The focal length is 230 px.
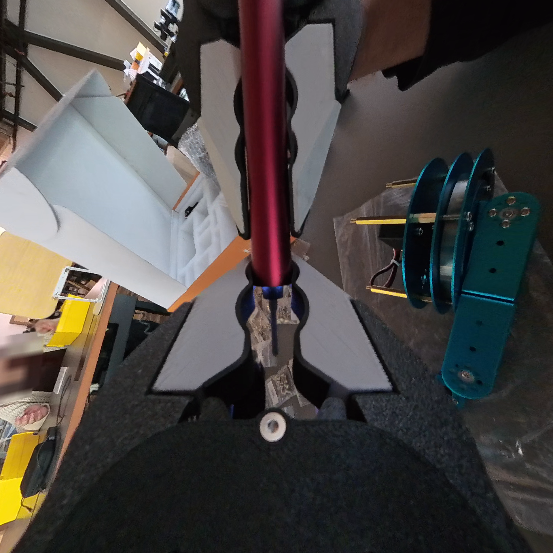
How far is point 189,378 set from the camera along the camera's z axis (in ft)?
0.215

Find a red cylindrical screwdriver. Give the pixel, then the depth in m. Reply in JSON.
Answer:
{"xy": [264, 149], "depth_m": 0.105}

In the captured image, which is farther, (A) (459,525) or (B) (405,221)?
(B) (405,221)

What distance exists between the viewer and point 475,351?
145 mm

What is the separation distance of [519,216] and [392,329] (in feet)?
0.478

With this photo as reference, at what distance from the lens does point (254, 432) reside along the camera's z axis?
2.00 inches

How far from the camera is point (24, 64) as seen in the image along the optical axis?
4.786 m

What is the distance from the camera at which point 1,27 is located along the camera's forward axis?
4.326 m

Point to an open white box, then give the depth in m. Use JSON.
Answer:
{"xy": [104, 179], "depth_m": 0.441}

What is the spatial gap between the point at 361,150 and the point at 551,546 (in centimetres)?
41.8

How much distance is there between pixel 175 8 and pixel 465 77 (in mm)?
4568

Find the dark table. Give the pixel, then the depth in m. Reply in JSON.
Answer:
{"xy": [419, 120], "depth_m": 0.299}

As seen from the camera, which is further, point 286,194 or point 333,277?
point 333,277

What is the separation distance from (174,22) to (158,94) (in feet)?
7.652

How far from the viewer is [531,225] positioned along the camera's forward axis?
13.3cm

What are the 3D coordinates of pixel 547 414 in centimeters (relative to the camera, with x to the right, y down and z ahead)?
(19.0, 9.7, 16.2)

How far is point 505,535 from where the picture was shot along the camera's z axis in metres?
0.041

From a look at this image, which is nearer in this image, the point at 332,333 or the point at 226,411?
the point at 226,411

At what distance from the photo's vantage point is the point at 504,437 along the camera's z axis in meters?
0.173

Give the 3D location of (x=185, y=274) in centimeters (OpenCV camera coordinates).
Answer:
(-19.5, -0.5, 49.8)
